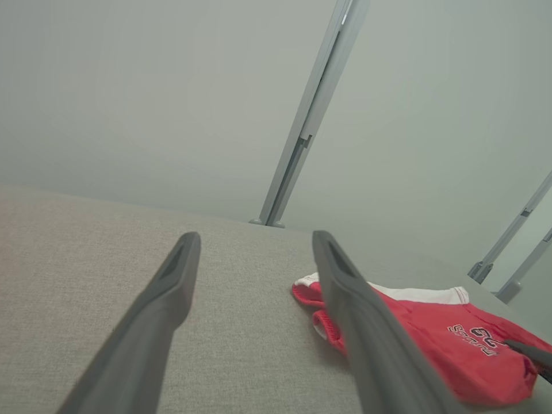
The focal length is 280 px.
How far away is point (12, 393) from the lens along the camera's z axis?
0.494 feet

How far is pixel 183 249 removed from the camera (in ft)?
0.305

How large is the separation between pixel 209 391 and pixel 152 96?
1.773 feet

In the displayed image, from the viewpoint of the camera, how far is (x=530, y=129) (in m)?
0.898

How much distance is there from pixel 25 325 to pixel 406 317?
35.0 cm

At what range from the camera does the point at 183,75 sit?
0.554 meters

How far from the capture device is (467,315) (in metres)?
0.383

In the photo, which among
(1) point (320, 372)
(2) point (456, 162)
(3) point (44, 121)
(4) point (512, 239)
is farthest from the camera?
(4) point (512, 239)

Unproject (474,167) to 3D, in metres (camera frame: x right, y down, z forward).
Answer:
(0.618, -0.123, 0.902)

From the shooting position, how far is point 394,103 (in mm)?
734

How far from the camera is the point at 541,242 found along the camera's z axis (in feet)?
3.292

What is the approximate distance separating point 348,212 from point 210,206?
405 mm

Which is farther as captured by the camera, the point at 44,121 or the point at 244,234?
the point at 44,121

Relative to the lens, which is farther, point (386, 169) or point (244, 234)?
point (386, 169)

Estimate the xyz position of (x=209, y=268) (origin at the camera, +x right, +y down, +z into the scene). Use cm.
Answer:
(-7.4, 6.8, 31.1)

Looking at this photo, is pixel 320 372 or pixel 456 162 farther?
pixel 456 162

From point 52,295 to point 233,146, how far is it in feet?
1.633

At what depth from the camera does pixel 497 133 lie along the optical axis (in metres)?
0.868

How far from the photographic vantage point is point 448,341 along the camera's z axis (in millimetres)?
302

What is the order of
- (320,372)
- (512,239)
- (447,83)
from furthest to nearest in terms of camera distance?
(512,239) → (447,83) → (320,372)

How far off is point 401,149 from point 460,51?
278 mm

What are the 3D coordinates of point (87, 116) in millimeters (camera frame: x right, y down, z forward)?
(-371, -178, 529)

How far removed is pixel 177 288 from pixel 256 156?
2.041 ft
